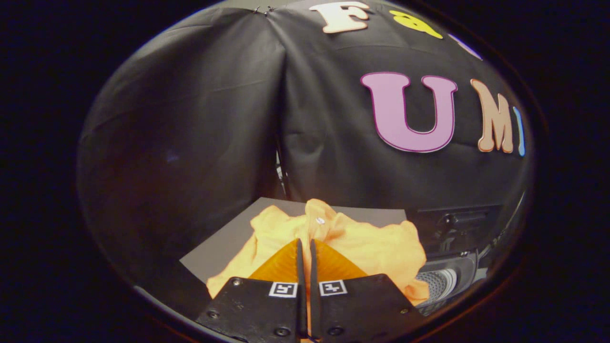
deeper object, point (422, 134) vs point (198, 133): Point (422, 134).
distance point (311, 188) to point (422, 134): 45.1 cm.
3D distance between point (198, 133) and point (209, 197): 19.5 cm.
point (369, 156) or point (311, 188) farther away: Point (311, 188).
